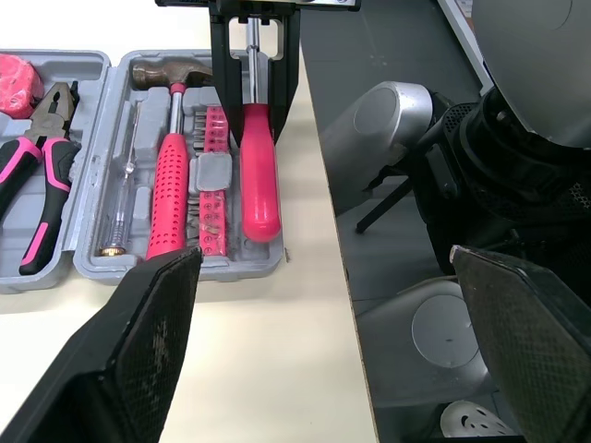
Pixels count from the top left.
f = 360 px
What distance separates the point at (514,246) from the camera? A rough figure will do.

It's 286 mm away.

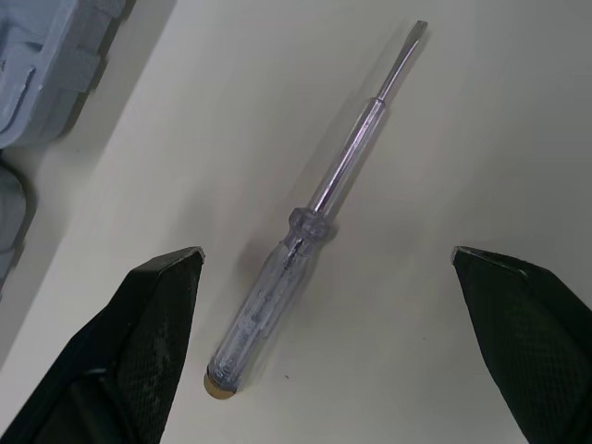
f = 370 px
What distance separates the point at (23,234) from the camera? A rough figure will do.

It's 135 mm away.

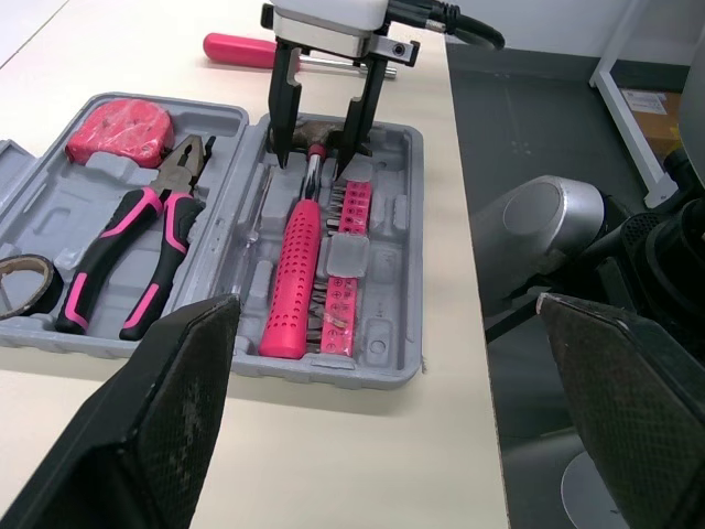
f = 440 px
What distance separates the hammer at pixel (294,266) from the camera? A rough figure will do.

It's 237 mm away.

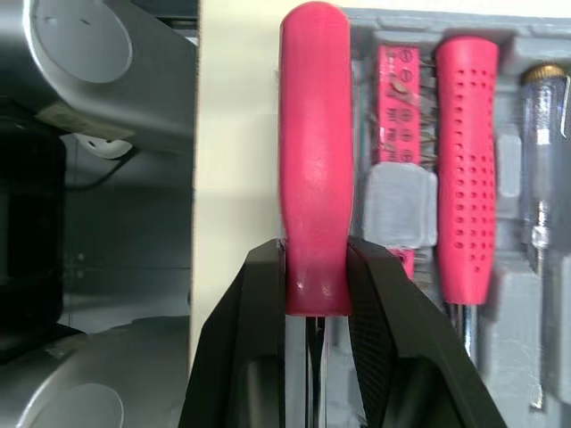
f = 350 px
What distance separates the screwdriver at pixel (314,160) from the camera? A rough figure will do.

It's 88 mm away.

